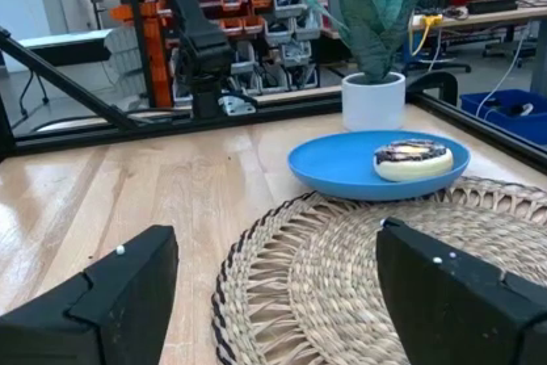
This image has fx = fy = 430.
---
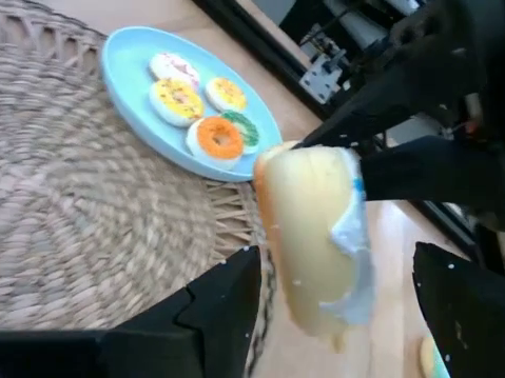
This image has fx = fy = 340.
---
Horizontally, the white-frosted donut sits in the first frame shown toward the right.
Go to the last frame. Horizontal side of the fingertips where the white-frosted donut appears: left
